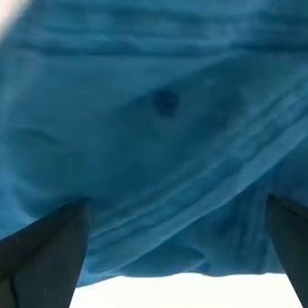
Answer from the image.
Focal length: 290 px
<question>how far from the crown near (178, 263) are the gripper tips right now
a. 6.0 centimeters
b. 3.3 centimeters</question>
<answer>b</answer>
